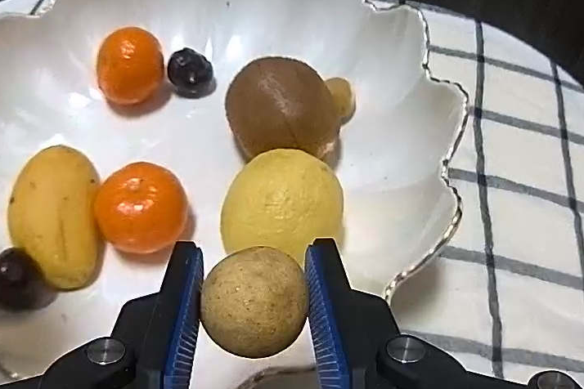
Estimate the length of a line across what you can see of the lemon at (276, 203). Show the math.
Physical size ≈ 5.2 cm
Opposite edges: (226, 195), (342, 214)
Apparent size = √((342 − 226)² + (214 − 195)²) = 118 px
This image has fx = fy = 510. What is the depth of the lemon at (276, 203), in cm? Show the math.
Depth = focal length × physical size / apparent size = 510 × 5.2 / 118 = 22.5 cm
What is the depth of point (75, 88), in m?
0.322
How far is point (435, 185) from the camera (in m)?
0.210
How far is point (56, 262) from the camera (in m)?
0.224
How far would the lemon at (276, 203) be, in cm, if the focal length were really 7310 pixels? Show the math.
Depth = focal length × physical size / apparent size = 7310 × 5.2 / 118 = 322.1 cm
